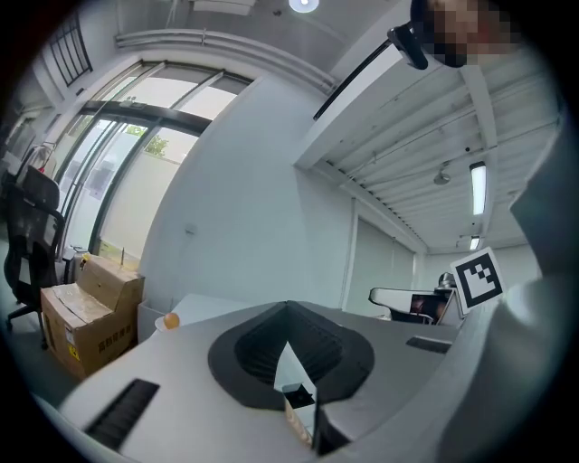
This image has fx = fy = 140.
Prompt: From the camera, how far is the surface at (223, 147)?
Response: 131.6cm

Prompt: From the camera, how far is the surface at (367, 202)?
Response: 212.4cm

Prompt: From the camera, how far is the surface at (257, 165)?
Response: 146.2cm

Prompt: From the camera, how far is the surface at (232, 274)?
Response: 119.5cm

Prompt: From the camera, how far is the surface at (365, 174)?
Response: 183.6cm

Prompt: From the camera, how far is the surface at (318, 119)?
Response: 135.4cm

